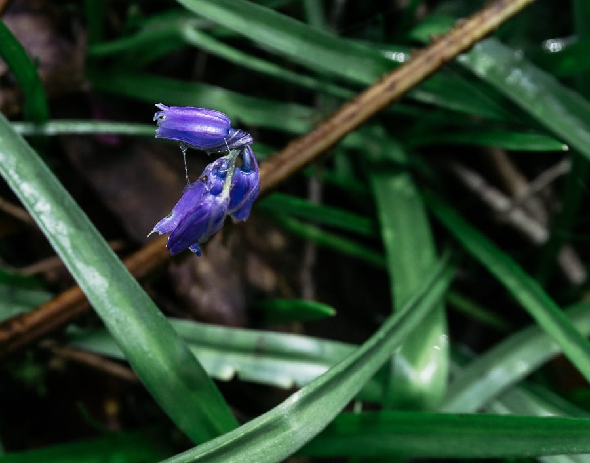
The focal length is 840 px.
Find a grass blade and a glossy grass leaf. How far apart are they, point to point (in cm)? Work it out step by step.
Grass blade: pixel (404, 281), depth ≈ 17.5 cm
Glossy grass leaf: pixel (249, 355), depth ≈ 15.9 cm
Gap in the image plane ≈ 3.4 cm
Depth gap = 17.5 − 15.9 = 1.6 cm
Distance = √(gap in the image plane² + depth gap²) = √(3.4² + 1.6²) = 3.8 cm
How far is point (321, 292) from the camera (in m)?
0.205
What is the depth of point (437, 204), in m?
0.195
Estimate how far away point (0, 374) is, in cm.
17.2
